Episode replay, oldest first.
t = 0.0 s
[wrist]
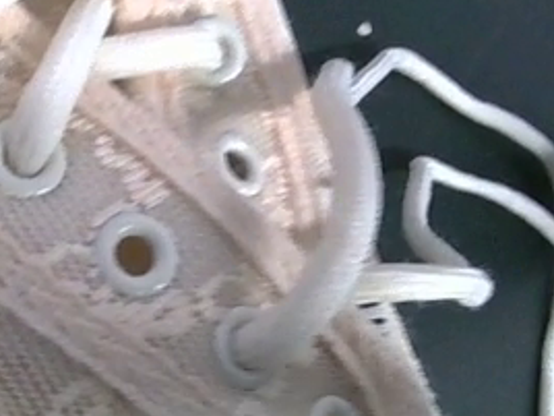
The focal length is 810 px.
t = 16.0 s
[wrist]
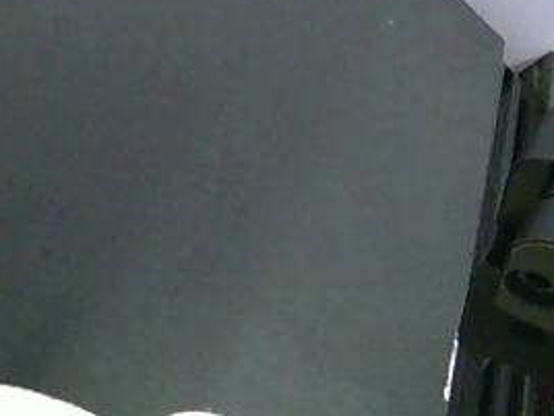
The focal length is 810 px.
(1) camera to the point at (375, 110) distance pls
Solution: 45.6 cm.
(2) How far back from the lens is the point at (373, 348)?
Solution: 34.9 cm.
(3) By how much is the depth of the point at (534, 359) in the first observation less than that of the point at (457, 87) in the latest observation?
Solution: 28.2 cm.
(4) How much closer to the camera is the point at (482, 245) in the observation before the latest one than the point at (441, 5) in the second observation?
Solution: 35.3 cm.
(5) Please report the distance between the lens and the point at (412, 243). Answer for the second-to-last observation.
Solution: 21.7 cm.
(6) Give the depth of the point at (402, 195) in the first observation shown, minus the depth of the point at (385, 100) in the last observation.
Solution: -25.1 cm.
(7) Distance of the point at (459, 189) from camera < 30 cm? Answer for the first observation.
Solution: Yes.
